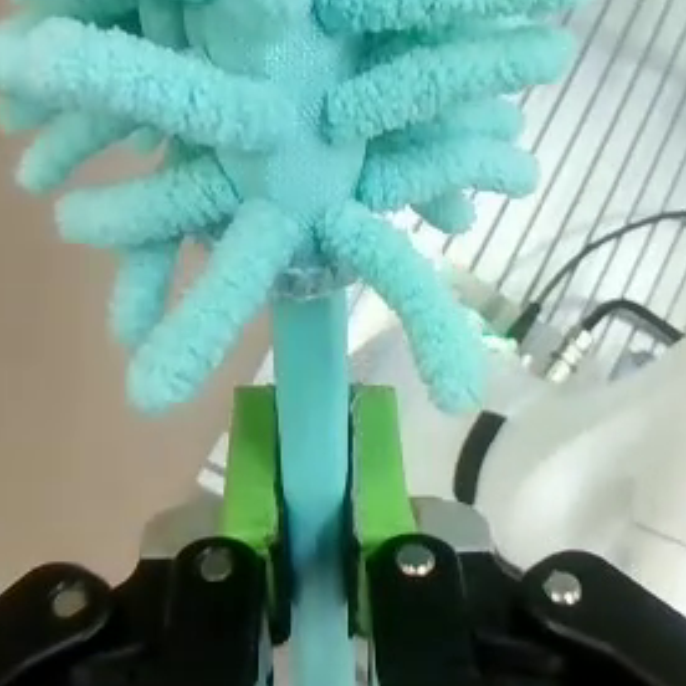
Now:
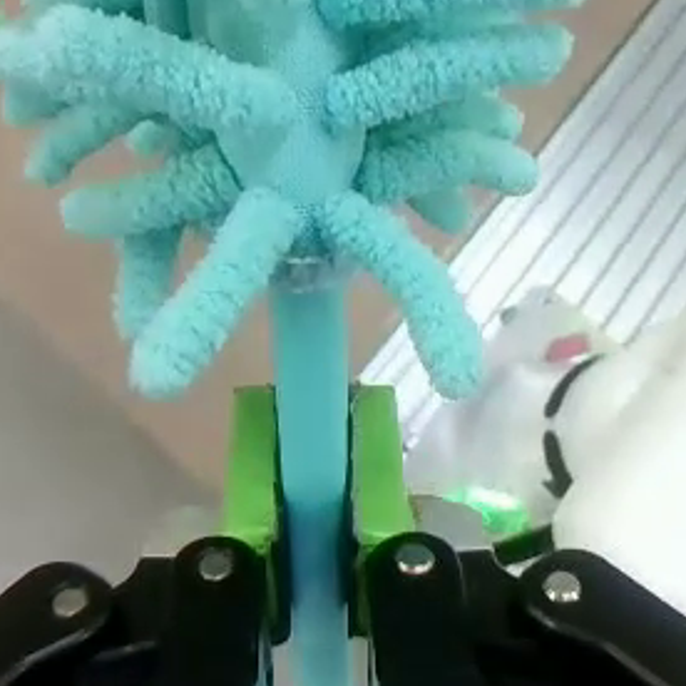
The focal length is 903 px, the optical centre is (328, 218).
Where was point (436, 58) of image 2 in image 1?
moved
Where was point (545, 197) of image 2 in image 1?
hidden
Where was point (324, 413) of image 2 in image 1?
moved
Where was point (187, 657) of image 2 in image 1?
on the gripper
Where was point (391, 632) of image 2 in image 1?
on the gripper
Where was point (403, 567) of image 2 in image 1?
on the gripper
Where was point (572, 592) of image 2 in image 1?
on the gripper
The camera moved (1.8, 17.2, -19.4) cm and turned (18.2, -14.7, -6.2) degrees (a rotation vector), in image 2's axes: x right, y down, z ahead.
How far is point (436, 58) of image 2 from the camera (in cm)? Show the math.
Match in image 1: it moved, so can't triangulate
Depth ≈ 10.4 cm
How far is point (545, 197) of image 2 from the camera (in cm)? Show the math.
Match in image 1: hidden, so can't triangulate
Depth ≈ 82.7 cm
